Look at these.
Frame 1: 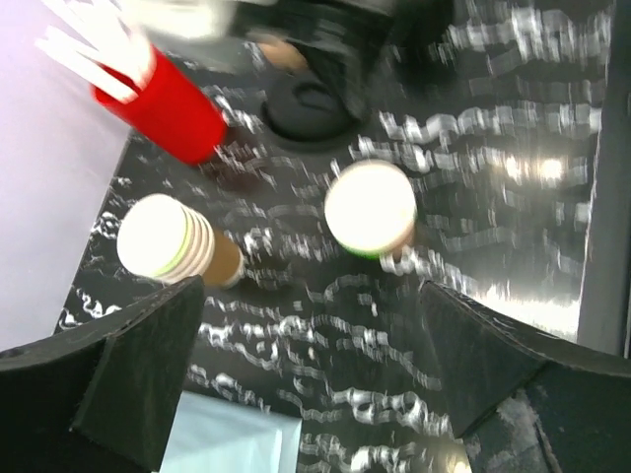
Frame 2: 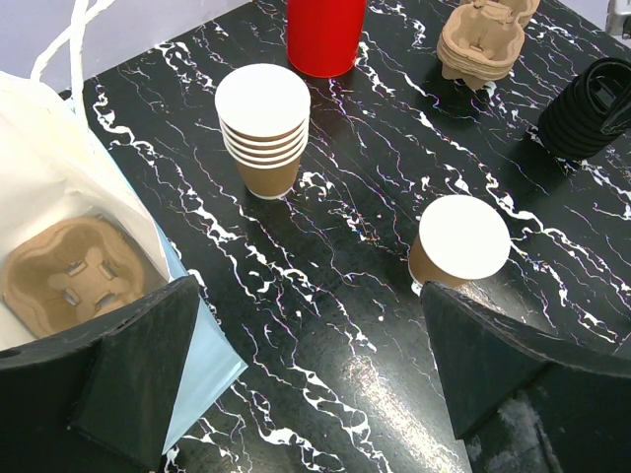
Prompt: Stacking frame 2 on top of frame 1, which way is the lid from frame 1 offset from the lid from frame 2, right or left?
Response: left

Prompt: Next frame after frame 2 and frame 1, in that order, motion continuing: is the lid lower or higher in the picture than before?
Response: lower

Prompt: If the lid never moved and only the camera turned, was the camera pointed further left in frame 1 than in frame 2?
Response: no

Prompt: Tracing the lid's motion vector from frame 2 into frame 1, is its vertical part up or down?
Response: down

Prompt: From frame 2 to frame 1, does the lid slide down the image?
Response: yes

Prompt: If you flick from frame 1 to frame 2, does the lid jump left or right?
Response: right

